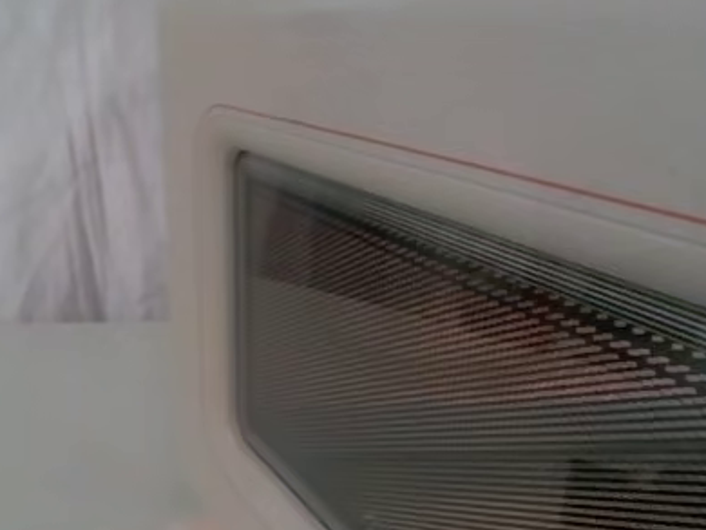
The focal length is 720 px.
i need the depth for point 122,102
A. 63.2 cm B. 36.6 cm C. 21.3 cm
A
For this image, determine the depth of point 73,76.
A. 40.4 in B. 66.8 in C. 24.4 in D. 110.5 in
C
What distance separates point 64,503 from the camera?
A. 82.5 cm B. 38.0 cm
B
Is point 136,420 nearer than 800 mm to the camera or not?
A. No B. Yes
B
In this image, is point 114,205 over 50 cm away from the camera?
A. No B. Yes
B
